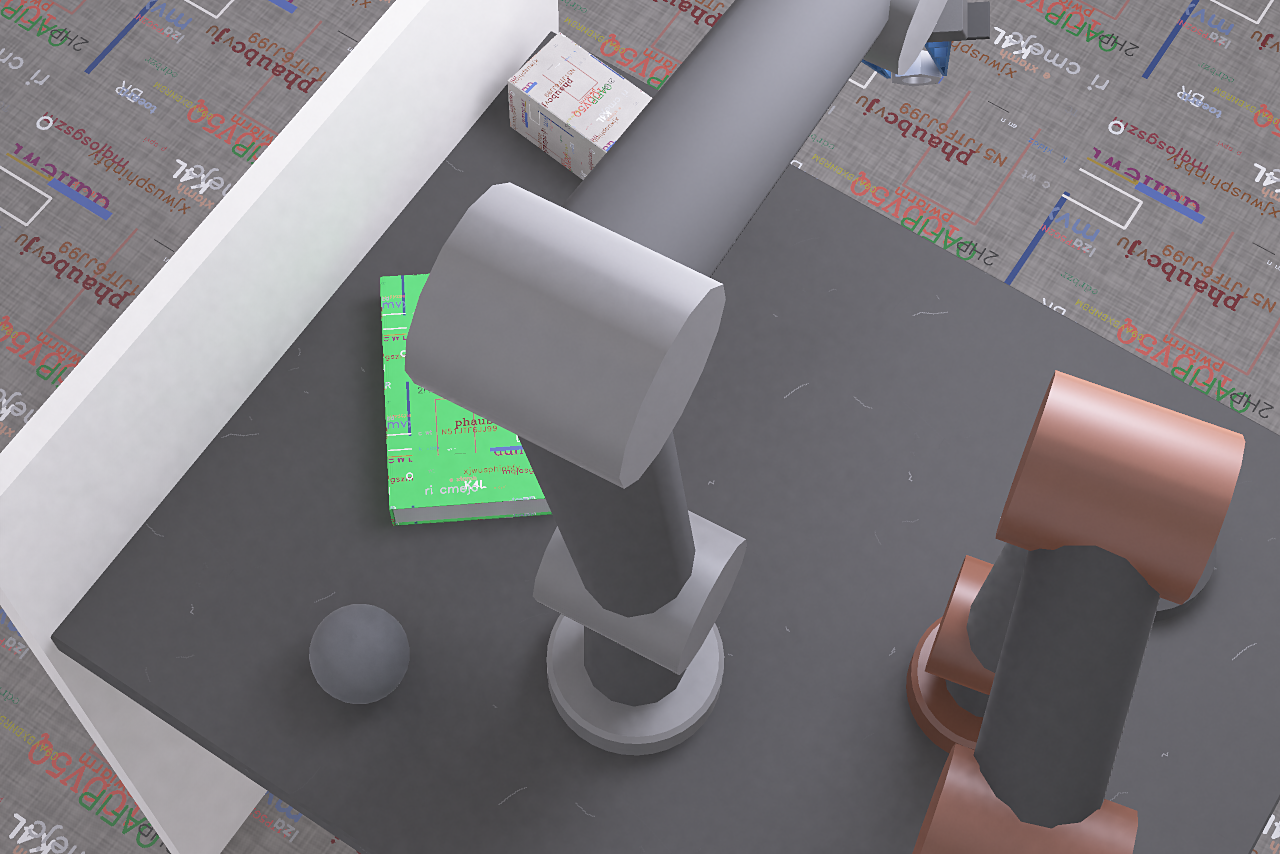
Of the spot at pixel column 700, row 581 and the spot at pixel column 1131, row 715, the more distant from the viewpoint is the spot at pixel column 1131, row 715.
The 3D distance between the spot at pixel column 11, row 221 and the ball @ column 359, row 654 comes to 1.24 m.
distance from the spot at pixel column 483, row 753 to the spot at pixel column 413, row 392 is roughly 0.28 m
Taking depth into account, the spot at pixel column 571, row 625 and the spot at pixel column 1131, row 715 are 0.41 m apart.
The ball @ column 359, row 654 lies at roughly 1.50 m from the camera.
